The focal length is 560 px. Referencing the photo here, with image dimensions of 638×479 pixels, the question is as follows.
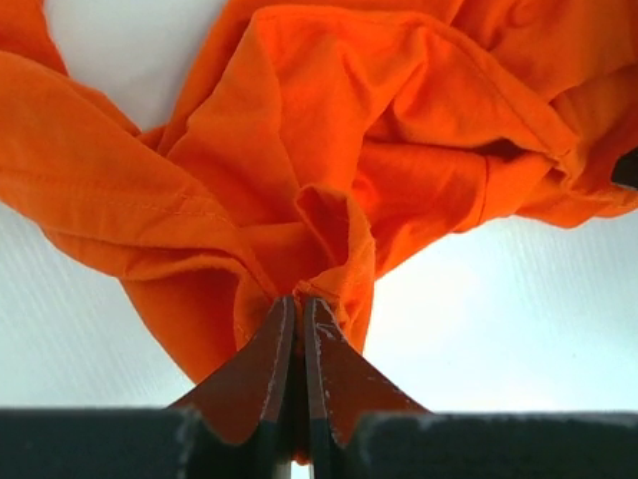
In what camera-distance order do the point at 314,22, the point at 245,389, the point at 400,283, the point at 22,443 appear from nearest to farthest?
the point at 22,443
the point at 245,389
the point at 314,22
the point at 400,283

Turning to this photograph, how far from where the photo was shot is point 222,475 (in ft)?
0.14

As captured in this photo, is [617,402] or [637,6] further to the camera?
[617,402]

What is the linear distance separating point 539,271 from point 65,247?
24.9 centimetres

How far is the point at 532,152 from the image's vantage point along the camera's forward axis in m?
0.26

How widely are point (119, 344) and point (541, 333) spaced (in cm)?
23.6

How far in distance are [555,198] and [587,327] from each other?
99mm

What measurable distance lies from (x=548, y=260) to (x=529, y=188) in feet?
0.24

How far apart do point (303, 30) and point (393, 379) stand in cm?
19.0

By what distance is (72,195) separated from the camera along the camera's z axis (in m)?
0.22

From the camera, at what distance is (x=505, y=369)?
1.080 ft

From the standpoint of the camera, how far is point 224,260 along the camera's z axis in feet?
0.69

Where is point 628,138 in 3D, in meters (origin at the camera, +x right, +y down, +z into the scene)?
(0.149, -0.049, 0.273)

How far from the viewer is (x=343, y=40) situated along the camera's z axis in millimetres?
254

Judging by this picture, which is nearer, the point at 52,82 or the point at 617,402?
the point at 52,82

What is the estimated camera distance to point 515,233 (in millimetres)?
315

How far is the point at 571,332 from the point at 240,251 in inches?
8.73

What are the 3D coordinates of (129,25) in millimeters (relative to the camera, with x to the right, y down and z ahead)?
(-89, -101, 262)

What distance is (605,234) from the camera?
32.7cm

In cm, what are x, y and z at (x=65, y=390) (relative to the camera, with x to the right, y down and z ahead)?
(-13.0, 7.7, 28.3)

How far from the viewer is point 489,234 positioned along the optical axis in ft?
1.02

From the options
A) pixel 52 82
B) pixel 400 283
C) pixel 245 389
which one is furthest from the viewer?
pixel 400 283
